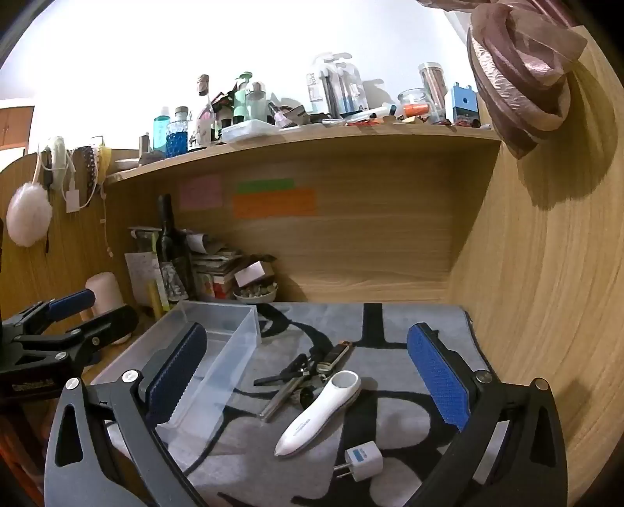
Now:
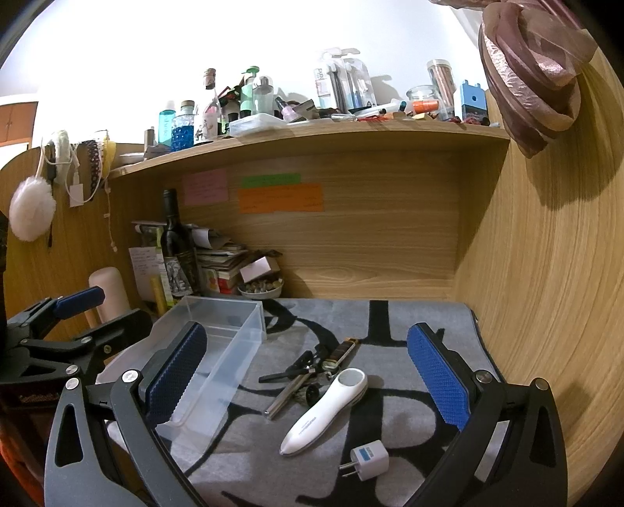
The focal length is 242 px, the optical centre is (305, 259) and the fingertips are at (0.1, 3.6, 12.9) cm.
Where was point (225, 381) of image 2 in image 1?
[220, 384]
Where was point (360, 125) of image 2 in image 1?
[350, 130]
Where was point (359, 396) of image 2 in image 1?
[353, 398]
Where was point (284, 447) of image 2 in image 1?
[279, 448]
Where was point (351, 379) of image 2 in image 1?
[345, 381]
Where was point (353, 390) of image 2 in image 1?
[346, 392]
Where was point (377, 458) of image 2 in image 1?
[371, 459]
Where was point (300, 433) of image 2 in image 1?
[294, 435]
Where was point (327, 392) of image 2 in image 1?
[321, 394]
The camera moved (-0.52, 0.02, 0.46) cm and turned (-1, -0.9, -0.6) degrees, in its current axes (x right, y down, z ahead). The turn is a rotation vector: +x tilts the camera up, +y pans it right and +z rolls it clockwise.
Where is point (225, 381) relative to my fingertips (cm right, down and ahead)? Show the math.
Same point in image 1: (220, 384)
Lens distortion: too large to triangulate
Depth ≈ 26.7 cm
Right of the camera ≈ -10.2 cm
Down from the camera ≈ 15.5 cm
Offset = (right, down, depth) - fingertips = (-10.2, 15.5, 26.7) - (0.1, 3.6, 12.9) = (-10.3, 11.9, 13.8) cm
Between the fingers? no
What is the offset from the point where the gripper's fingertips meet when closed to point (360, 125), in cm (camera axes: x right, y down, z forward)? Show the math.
Same point in image 1: (350, 130)
Lens distortion: too large to triangulate
Depth ≈ 27.3 cm
Right of the camera ≈ 7.1 cm
Down from the camera ≈ -17.3 cm
Offset = (right, down, depth) - fingertips = (7.1, -17.3, 27.3) - (0.1, 3.6, 12.9) = (7.0, -20.9, 14.4) cm
Between the fingers? no
